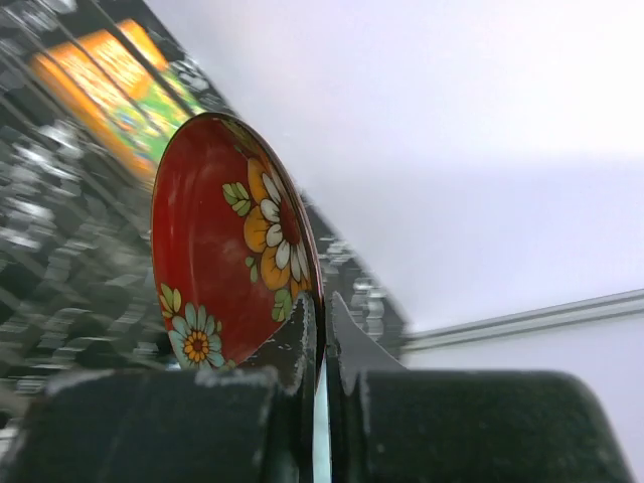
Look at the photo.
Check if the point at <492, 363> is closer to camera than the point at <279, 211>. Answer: no
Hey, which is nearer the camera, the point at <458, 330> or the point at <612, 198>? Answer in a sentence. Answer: Measured from the camera, the closer of the point at <458, 330> and the point at <612, 198> is the point at <612, 198>.
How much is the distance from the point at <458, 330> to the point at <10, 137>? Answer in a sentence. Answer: The Euclidean distance from the point at <458, 330> to the point at <10, 137> measures 0.72 m.
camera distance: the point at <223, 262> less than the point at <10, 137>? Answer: yes
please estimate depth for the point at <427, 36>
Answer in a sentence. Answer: From the viewpoint of this photo, the point at <427, 36> is 0.45 m away.
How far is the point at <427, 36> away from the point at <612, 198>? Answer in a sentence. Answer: From the point at <427, 36> to the point at <612, 198> it is 0.32 m.
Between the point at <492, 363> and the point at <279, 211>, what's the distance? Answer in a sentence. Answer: Between the point at <492, 363> and the point at <279, 211>, the distance is 0.64 m.
